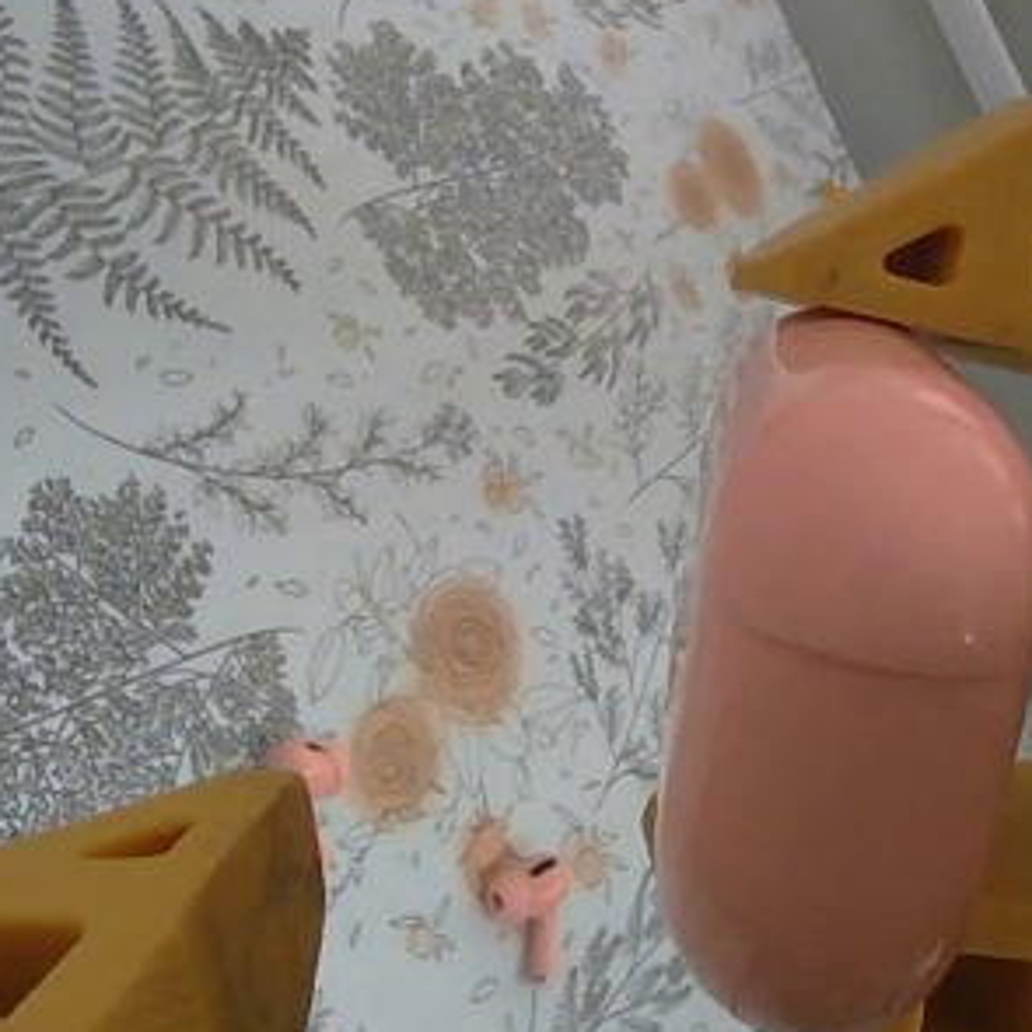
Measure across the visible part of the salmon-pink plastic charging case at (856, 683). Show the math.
Actual size ~ 2.0 cm
Edge pixels: (685, 659), (1024, 707)
Size in pixels = sqrt((1024 - 685)**2 + (707 - 659)**2) = 342 px
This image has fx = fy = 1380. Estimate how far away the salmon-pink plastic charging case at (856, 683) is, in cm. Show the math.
Depth = focal length * actual size / size in pixels = 1380 * 2.0 / 342 = 8.1 cm
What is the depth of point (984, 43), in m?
0.77
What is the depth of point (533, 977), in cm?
35.5
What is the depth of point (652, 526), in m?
0.47
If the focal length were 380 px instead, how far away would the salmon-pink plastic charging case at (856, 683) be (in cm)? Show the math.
Depth = focal length * actual size / size in pixels = 380 * 2.0 / 342 = 2.2 cm
